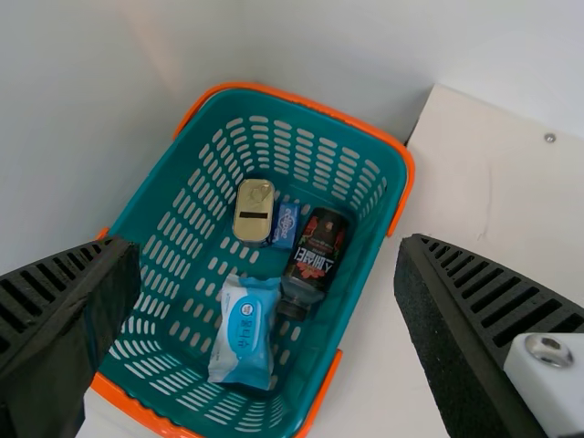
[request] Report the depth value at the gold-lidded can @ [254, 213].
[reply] Approximately 54.0 centimetres
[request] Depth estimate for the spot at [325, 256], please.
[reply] Approximately 49.4 centimetres
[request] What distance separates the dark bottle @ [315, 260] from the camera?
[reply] Approximately 49.1 centimetres
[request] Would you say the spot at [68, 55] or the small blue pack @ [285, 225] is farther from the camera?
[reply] The small blue pack @ [285, 225]
